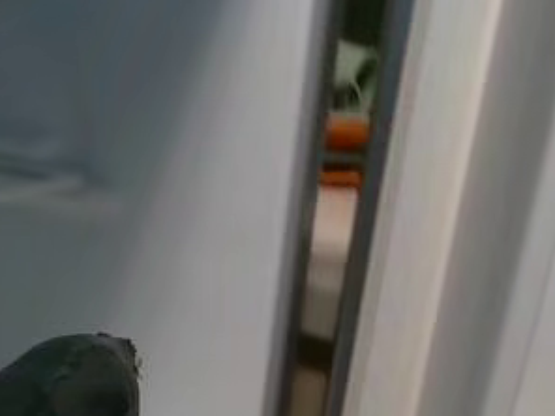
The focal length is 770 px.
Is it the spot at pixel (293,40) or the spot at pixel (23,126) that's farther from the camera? spot at pixel (23,126)
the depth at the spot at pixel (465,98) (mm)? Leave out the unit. 287
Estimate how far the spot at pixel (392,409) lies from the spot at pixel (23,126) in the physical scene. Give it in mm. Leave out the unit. 218
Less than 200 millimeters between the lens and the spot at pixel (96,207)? no
